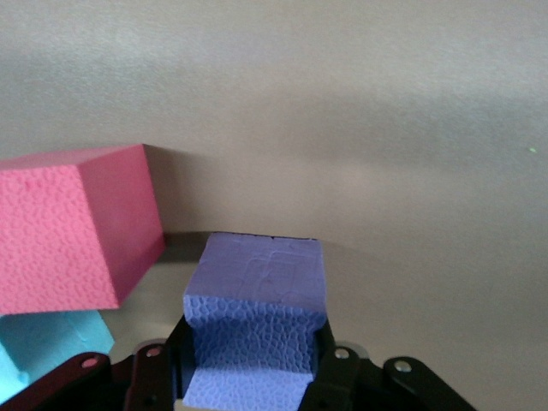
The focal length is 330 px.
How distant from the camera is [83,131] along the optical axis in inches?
6.70

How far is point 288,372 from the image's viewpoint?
13.5 cm

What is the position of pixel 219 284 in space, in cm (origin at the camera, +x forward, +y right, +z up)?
(13.4, -2.3, -3.0)

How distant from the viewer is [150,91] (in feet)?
0.53

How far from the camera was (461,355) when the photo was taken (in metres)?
0.21

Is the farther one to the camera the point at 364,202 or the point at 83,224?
the point at 364,202

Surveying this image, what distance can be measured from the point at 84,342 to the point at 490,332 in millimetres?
243

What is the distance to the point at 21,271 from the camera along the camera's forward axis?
131 mm

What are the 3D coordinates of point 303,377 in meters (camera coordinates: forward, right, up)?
(0.135, 0.011, -0.069)

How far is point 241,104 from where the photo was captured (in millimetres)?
164

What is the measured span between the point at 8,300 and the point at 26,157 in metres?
0.07

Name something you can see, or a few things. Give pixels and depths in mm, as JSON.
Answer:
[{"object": "red block", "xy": [78, 226], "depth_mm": 124}, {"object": "purple block", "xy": [258, 274], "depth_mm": 144}]

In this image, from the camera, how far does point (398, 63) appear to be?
0.15 m

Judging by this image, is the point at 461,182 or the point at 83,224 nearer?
the point at 83,224

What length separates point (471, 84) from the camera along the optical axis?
157 millimetres

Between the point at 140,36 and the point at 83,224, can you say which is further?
the point at 140,36

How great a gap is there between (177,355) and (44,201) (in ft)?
0.25

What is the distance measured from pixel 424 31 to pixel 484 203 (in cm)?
9.4
